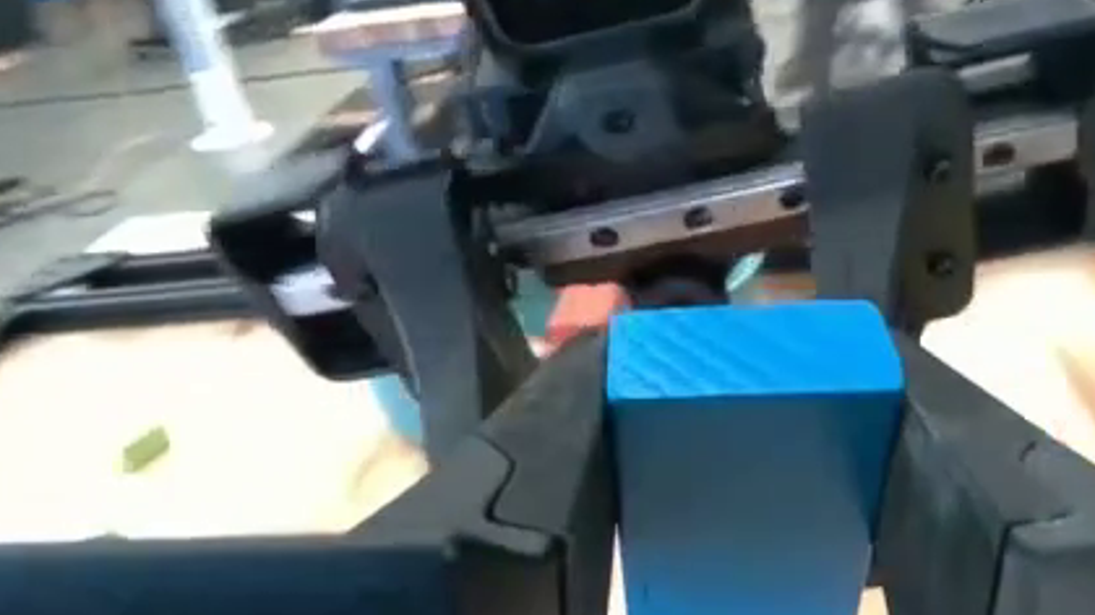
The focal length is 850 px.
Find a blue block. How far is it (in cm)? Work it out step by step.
Location: (746, 470)
Edges: (619, 496), (877, 496)
Span in the image = 877 - 619 = 258 px
True span: about 2.8 cm
Distance = focal length * true span / span in the image = 850 * 2.8 / 258 = 9.2 cm
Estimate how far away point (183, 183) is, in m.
3.24
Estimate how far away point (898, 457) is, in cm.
8.5
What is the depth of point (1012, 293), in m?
0.47
